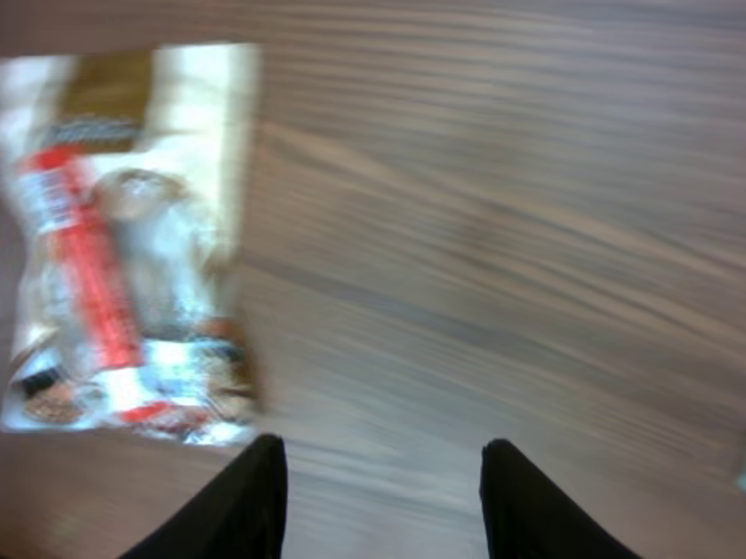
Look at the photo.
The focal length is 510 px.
Question: Using the camera's axis convention (x right, y down, z forward), give the vector in mm that goes from the gripper's fingertips to the white barcode label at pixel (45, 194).
Answer: (-195, -82, 190)

Question: Relative to the gripper's fingertips, what are the x, y and z of the packet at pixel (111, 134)? Camera axes x right, y down, z forward; units mm.
Answer: (-147, -111, 171)

